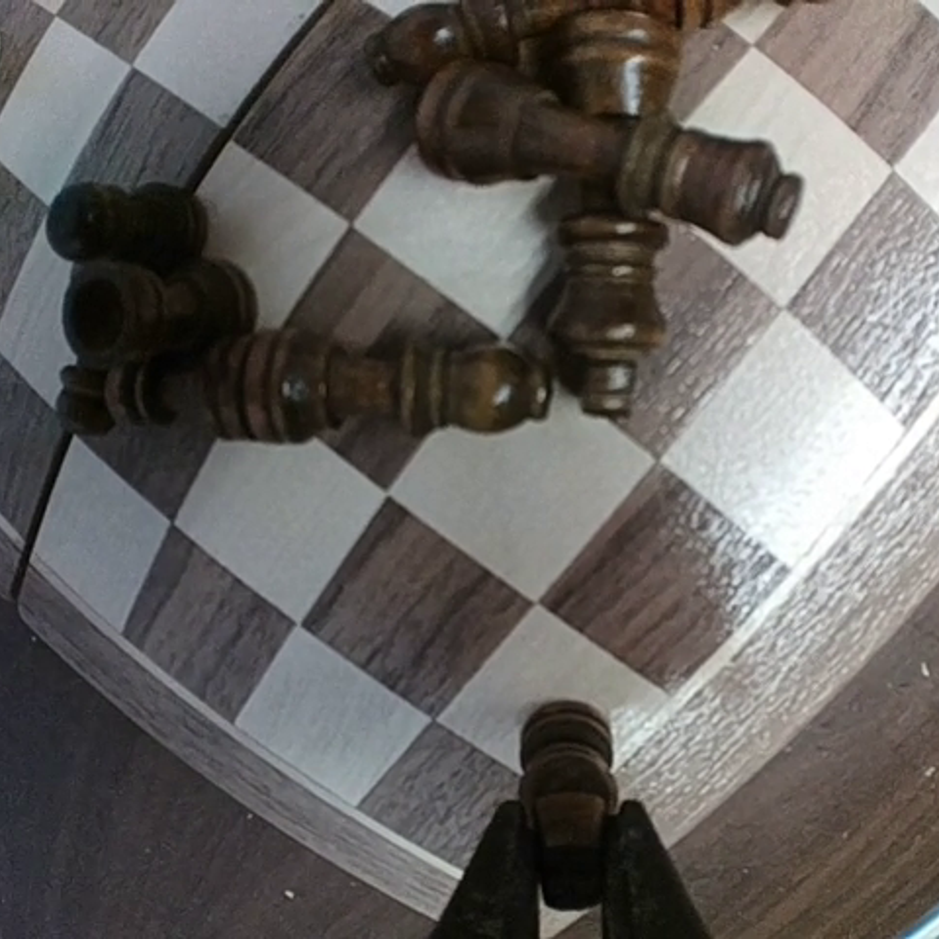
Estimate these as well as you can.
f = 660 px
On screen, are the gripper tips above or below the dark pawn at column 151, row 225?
Below

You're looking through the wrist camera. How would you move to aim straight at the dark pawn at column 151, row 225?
2.4 inches left, 3.5 inches up

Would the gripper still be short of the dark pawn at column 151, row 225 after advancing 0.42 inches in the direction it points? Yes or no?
Yes

